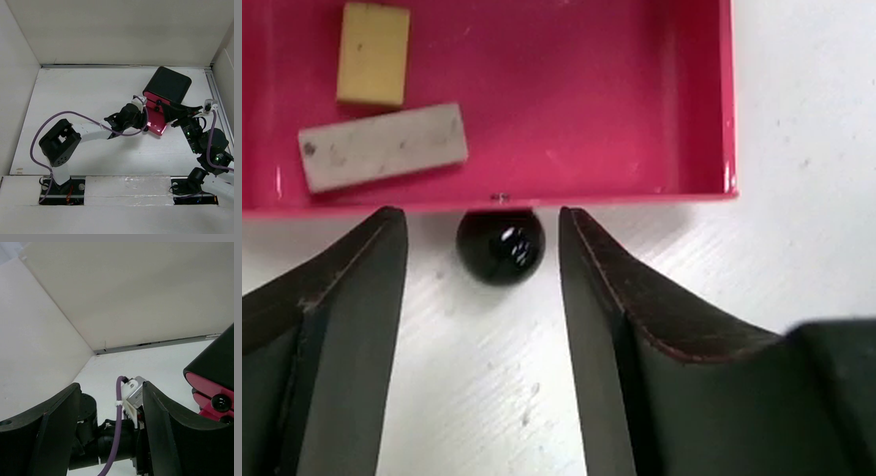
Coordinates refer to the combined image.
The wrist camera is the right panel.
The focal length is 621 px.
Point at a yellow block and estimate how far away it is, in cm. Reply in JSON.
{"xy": [373, 54], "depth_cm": 20.7}
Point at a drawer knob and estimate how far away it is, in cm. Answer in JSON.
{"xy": [502, 245], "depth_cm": 20.2}
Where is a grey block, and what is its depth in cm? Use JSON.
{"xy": [383, 147], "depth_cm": 20.5}
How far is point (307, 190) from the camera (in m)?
0.210
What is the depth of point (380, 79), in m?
0.206
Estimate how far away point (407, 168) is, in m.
0.207
